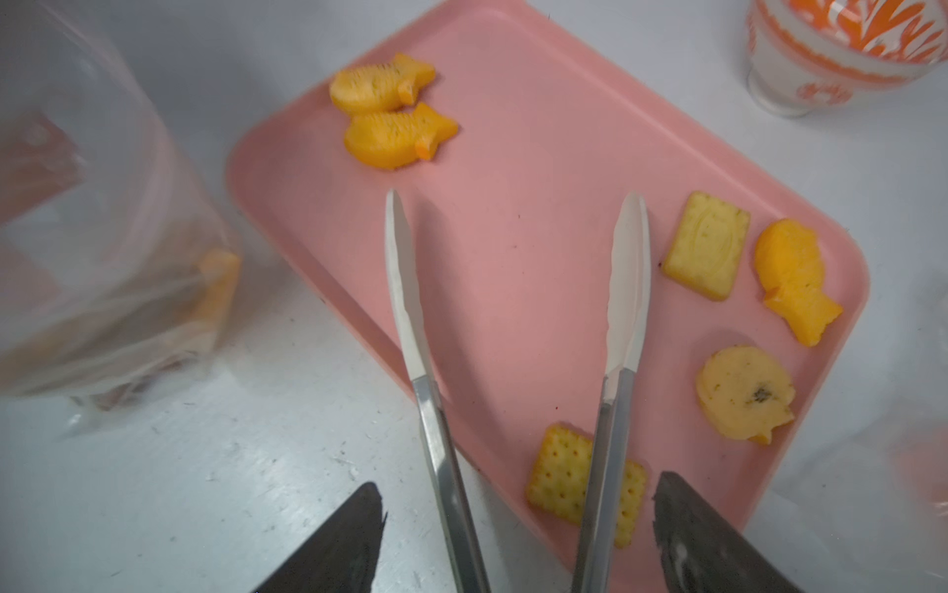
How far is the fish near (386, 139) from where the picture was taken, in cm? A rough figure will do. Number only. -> 19
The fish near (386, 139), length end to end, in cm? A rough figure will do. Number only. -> 7
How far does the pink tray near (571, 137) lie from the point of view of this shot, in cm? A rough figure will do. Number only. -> 22
